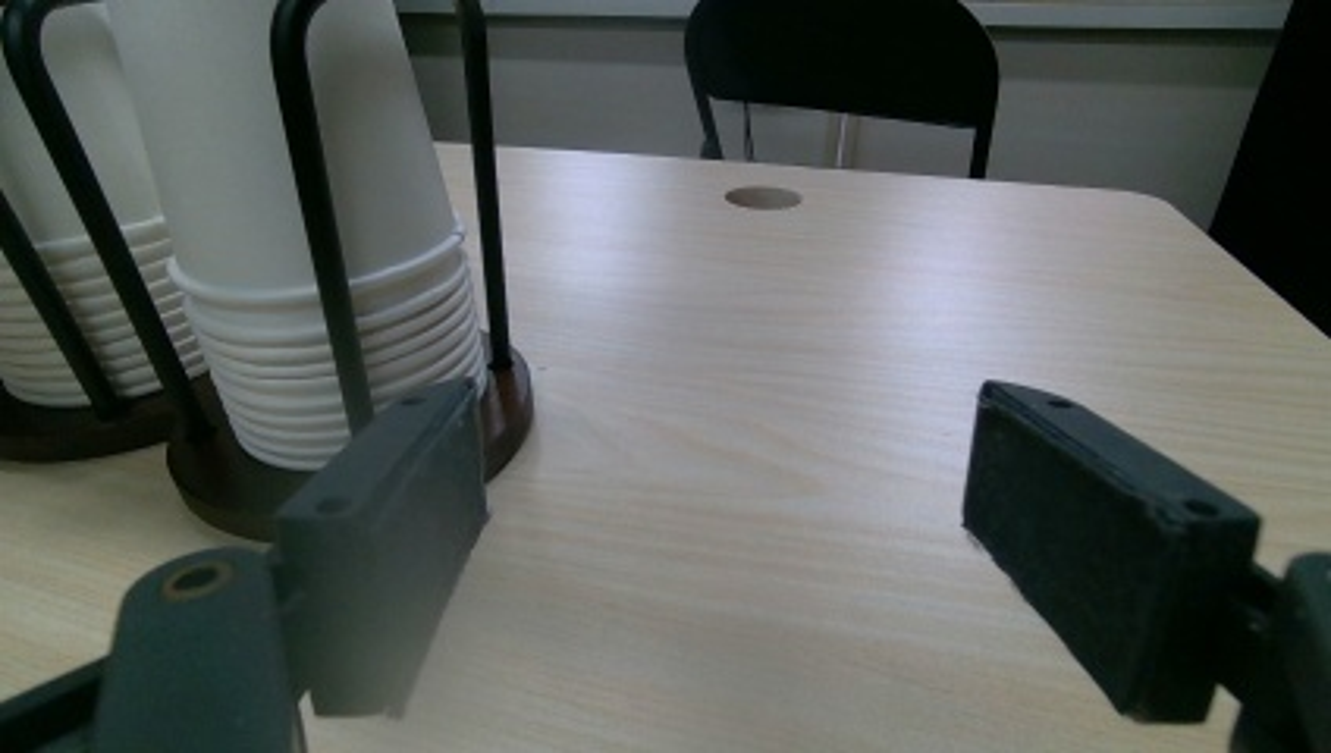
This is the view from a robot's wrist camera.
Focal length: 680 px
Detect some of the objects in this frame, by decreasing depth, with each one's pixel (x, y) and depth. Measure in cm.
black chair: [1272, 208], 103.3 cm
black chair: [908, 61], 84.2 cm
black wire cup holder: [108, 421], 21.0 cm
white paper cup stack: [83, 64], 19.1 cm
black wire cup holder: [233, 491], 18.1 cm
white paper cup stack: [199, 70], 13.9 cm

